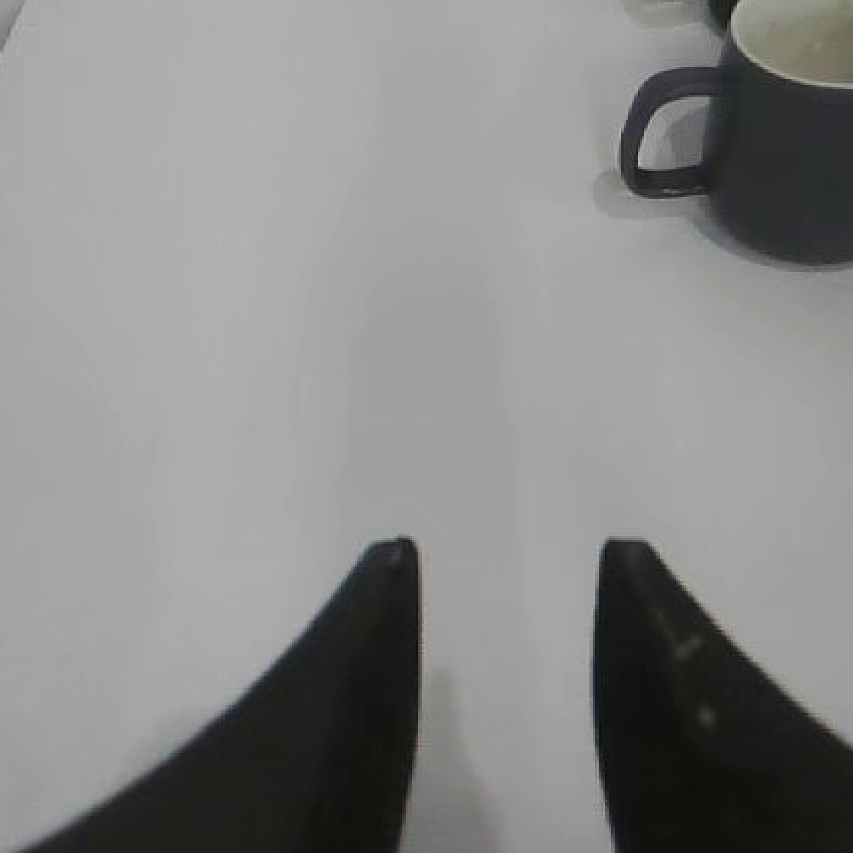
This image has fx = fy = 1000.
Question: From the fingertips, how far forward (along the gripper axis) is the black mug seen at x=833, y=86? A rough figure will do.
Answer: The black mug seen at x=833, y=86 is 24 cm ahead.

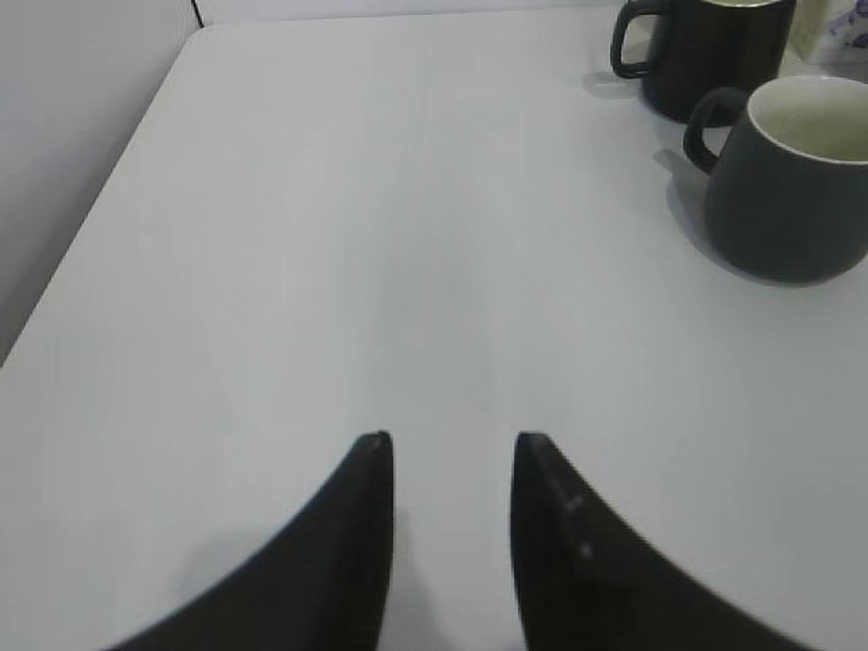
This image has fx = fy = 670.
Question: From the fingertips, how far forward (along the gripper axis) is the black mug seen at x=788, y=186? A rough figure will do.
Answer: The black mug seen at x=788, y=186 is 22 cm ahead.

